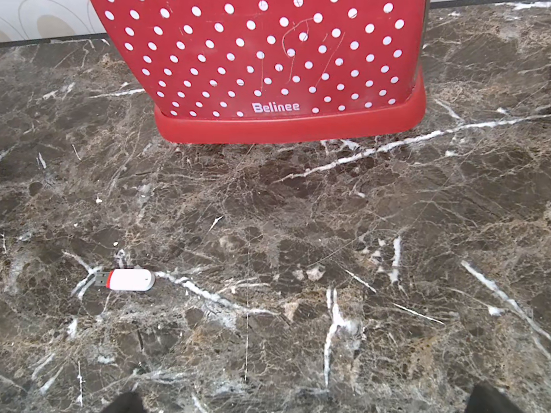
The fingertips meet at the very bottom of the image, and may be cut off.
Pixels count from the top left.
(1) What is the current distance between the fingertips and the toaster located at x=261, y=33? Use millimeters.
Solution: 231 mm.
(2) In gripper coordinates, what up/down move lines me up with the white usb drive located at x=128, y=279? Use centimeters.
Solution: Shift 9.7 cm down.
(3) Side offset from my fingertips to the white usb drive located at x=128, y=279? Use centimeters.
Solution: About 16.7 cm left, I think.
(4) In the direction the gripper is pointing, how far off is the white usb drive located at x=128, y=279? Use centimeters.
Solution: Still 18.5 cm.
